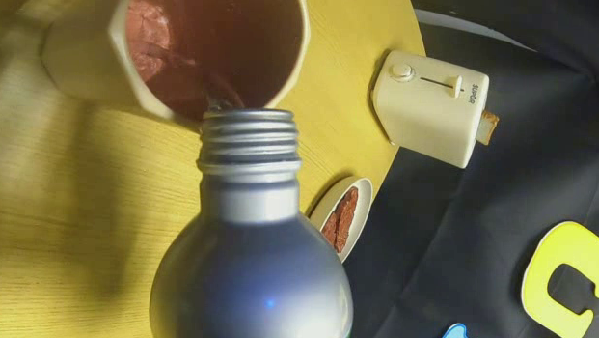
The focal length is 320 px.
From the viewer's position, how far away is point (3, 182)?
15.1 centimetres

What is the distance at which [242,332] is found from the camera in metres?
0.06

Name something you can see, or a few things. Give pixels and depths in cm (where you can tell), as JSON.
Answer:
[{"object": "bottle", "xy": [253, 295], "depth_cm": 6.7}, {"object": "cup", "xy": [186, 25]}]

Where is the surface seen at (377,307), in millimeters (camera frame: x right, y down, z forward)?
(194, 357, 658)

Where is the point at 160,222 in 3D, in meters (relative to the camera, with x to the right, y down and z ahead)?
(-0.130, 0.053, 0.274)

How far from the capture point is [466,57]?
773 millimetres

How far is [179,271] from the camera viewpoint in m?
0.07

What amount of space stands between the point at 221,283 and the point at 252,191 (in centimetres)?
2.7

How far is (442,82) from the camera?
450 mm

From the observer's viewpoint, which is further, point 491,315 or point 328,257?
point 491,315

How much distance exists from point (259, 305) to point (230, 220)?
1.03 inches

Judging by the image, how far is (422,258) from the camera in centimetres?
66.2

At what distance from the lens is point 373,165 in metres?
0.61

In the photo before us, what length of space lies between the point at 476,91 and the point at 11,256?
602 mm

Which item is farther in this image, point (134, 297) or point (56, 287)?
point (134, 297)

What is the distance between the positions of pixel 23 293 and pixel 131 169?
15.6 centimetres

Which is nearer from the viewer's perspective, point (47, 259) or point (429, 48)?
point (47, 259)

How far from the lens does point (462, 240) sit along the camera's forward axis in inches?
25.31
